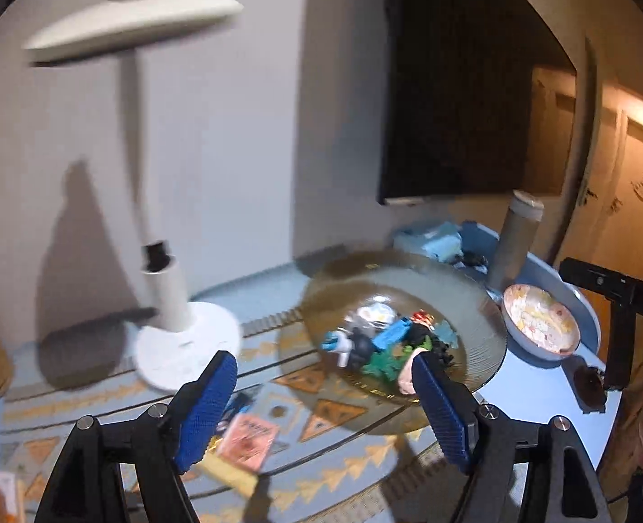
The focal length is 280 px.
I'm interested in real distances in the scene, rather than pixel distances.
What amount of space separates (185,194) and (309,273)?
0.816ft

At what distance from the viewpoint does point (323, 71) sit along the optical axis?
0.337m

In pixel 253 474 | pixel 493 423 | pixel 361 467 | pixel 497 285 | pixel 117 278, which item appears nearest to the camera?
pixel 493 423

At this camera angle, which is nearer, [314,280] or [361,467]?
[361,467]

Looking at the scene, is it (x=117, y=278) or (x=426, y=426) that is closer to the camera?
(x=426, y=426)

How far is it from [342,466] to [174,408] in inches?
9.19

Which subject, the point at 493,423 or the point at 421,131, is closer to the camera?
the point at 493,423

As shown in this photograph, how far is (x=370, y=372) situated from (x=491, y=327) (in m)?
0.179

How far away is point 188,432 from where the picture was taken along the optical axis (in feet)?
0.199

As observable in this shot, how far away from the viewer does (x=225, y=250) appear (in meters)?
0.410

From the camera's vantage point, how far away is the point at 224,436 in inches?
8.86

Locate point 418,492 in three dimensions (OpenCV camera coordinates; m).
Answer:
(0.097, 0.226, 0.191)

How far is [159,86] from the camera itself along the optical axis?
0.247 meters

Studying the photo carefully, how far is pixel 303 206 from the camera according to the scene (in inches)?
17.35

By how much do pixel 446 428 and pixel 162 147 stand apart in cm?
38.2

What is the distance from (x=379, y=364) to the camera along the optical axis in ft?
1.049

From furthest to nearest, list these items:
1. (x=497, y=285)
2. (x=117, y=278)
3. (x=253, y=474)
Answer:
(x=497, y=285), (x=117, y=278), (x=253, y=474)

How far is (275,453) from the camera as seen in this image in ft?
0.760

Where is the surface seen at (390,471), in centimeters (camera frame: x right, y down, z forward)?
(7.0, 21.0, 21.5)

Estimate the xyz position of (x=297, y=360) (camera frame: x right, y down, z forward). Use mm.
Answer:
(-31, 126, 339)

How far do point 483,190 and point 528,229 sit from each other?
0.126 metres

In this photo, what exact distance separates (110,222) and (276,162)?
0.253m

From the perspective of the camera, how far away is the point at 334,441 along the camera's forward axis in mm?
247
